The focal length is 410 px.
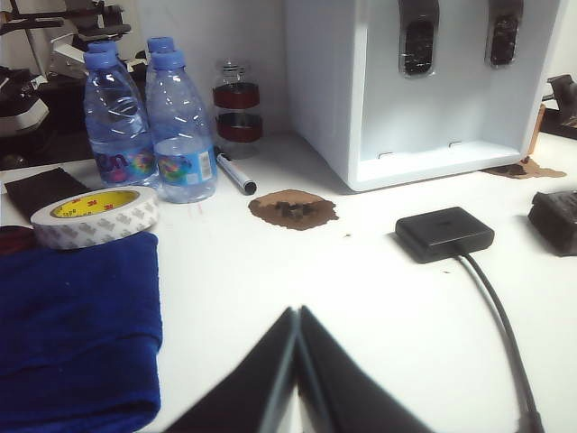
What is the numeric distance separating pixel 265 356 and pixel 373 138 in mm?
466

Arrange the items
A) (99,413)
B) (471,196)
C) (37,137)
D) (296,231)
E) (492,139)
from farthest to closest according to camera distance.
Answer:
(37,137)
(492,139)
(471,196)
(296,231)
(99,413)

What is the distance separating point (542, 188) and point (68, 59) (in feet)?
16.47

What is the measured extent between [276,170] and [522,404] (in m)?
0.39

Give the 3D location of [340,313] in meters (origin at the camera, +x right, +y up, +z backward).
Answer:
(0.035, -0.076, -0.324)

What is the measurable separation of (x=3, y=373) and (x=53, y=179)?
1.071 ft

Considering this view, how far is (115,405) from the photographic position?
0.827ft

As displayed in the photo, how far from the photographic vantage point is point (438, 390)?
26.2 cm

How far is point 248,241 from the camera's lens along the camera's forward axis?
0.42 metres

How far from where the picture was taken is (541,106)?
527 mm

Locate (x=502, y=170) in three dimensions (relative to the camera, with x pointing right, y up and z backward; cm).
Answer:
(26.5, 6.1, -52.8)

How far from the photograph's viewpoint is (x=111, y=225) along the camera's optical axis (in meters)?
0.38

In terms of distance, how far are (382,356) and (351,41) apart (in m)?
0.30

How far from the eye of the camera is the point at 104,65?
1.438 ft

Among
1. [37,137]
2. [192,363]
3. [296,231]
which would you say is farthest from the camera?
[37,137]

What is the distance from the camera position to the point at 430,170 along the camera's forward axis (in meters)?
0.51

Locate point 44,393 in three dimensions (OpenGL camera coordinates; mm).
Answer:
(-156, -109, -253)

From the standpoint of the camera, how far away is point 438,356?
0.28 m

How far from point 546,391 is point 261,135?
472 mm

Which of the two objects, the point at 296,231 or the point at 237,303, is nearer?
the point at 237,303

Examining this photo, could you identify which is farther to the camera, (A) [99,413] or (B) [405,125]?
(B) [405,125]

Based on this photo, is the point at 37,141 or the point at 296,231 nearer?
the point at 296,231

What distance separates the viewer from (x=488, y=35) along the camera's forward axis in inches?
17.32
